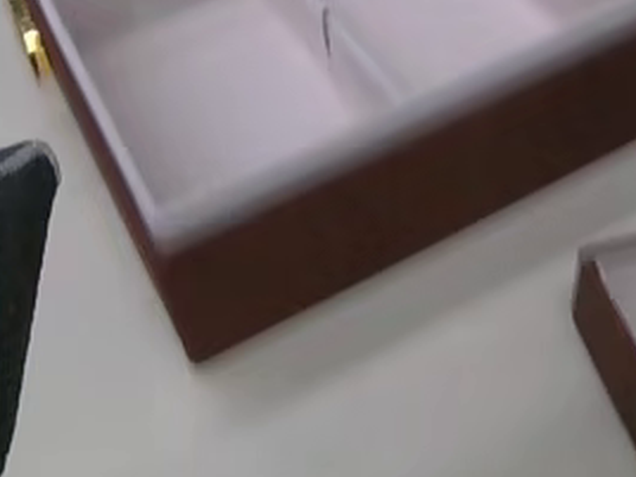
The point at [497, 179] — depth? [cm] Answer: 26.0 cm
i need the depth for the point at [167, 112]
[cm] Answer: 31.1 cm
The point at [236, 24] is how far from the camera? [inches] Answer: 13.1 in
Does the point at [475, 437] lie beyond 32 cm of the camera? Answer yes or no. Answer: no
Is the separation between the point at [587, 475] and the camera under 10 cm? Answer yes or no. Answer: no
